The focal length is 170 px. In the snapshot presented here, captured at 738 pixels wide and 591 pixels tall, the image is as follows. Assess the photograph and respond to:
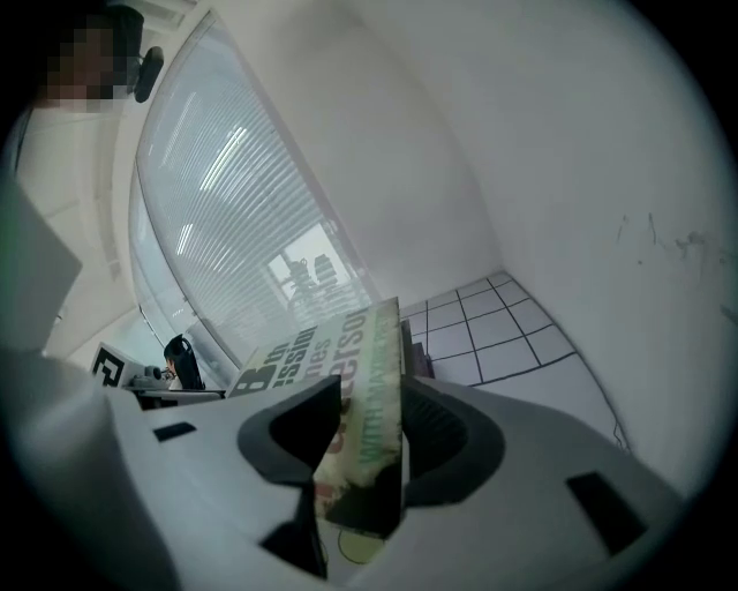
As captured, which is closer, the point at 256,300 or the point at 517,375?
the point at 517,375

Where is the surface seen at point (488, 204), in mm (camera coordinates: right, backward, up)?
(204, -246, 151)

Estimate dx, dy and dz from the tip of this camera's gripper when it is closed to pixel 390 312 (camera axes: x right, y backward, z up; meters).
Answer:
(0.024, -0.030, 0.038)

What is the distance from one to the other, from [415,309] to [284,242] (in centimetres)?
38.0

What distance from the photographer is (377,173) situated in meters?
0.287

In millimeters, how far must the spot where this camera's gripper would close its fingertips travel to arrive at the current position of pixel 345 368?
12

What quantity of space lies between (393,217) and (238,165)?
1.541ft

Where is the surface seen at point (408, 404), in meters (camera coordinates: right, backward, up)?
(0.020, -0.079, -0.057)

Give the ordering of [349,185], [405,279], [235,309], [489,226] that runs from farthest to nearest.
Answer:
[235,309] > [405,279] > [349,185] > [489,226]

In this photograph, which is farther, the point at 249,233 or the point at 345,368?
the point at 249,233

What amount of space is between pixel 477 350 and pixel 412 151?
335 mm

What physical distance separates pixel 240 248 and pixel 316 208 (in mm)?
326

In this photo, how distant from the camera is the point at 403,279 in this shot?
0.369 m

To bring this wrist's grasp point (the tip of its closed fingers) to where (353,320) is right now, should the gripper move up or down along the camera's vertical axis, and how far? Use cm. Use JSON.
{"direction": "up", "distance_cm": 3.0}

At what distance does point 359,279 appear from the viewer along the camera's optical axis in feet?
1.369

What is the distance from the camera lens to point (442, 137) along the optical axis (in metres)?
0.230

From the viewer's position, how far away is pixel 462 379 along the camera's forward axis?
0.579 feet

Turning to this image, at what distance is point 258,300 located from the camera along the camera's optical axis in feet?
1.876

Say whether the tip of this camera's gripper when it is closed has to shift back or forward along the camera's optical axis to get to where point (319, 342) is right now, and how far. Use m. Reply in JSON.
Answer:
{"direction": "forward", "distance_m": 0.036}

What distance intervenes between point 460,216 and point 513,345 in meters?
0.234

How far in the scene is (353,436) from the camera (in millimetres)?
82

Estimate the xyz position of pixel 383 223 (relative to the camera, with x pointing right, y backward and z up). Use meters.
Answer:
(0.028, -0.327, 0.137)

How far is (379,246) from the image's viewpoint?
1.147 feet

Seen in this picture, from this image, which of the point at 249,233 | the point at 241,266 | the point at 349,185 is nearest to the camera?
the point at 349,185

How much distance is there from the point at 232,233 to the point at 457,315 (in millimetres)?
666

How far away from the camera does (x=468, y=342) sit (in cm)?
21.6
